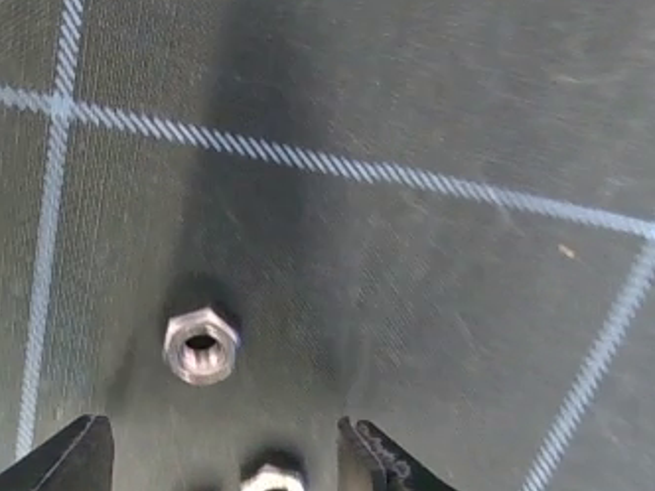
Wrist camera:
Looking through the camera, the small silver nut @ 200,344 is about 5.8 inches away.
